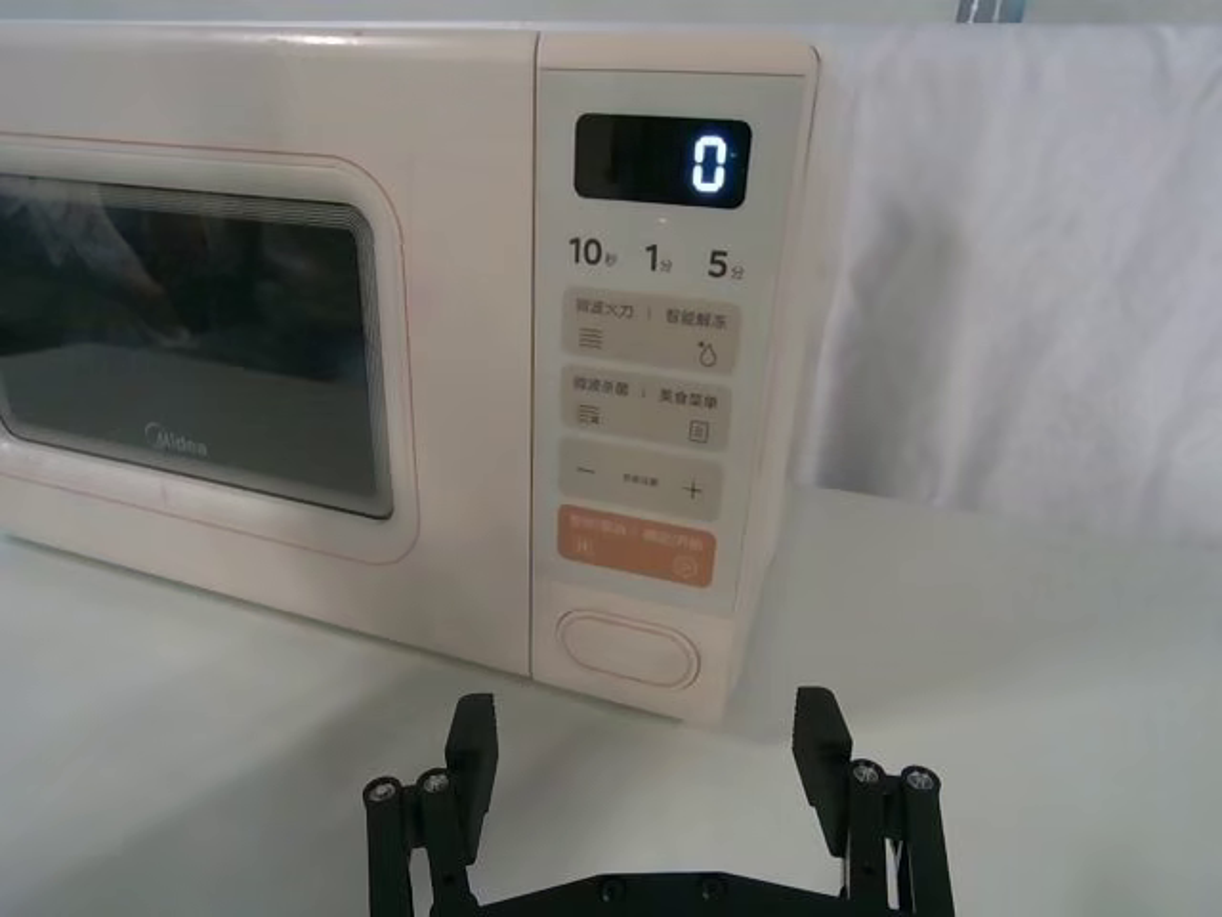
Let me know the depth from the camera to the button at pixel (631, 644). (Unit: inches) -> The button at pixel (631, 644) sits about 11.4 in away.
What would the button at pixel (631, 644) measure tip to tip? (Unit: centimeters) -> I'd put the button at pixel (631, 644) at 5.7 cm.
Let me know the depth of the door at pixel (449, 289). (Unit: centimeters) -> The door at pixel (449, 289) sits about 25.8 cm away.
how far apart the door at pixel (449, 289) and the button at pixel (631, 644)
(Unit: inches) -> Somewhere around 5.8 in.
